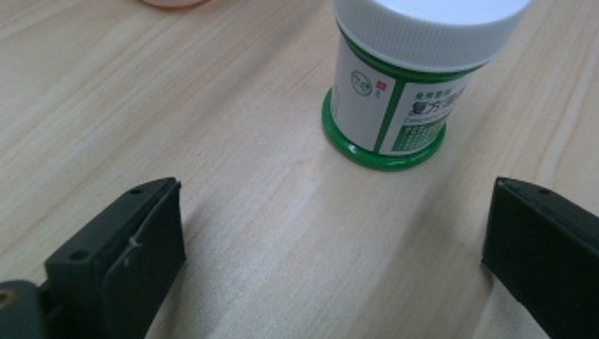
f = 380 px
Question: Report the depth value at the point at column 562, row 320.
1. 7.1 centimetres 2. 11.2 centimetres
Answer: 1

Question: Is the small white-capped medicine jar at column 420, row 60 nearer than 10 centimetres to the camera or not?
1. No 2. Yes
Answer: 2

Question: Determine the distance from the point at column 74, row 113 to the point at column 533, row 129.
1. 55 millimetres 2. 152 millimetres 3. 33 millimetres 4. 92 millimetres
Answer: 2

